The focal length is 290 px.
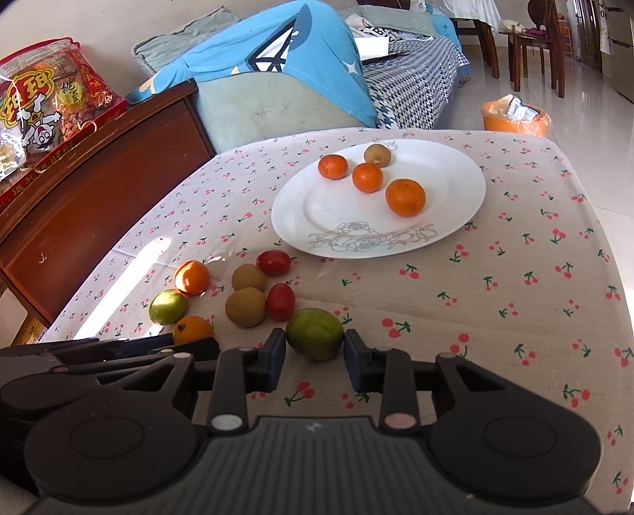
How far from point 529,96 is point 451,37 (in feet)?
2.025

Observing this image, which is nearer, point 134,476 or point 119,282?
point 134,476

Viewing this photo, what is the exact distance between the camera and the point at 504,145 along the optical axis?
28.2 cm

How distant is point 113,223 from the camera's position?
0.390 m

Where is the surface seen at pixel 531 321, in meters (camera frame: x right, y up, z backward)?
(0.131, -0.033, -0.139)

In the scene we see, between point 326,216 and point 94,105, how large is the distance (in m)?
0.593

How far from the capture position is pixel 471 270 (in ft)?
0.595

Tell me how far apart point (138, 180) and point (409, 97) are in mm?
613

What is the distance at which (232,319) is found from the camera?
20.0 cm

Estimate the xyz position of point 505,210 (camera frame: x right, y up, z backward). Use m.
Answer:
(0.164, 0.048, -0.210)

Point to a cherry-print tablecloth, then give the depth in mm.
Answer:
(496, 302), 158 mm

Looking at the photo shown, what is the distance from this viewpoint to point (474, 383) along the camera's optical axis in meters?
0.071

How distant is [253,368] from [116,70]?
0.976m

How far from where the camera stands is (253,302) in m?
0.196

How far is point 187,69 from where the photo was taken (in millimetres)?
433

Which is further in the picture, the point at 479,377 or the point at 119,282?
the point at 119,282

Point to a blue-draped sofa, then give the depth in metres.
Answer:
[277, 79], 0.385 metres

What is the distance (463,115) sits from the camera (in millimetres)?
1190

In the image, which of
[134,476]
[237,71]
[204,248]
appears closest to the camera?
[134,476]
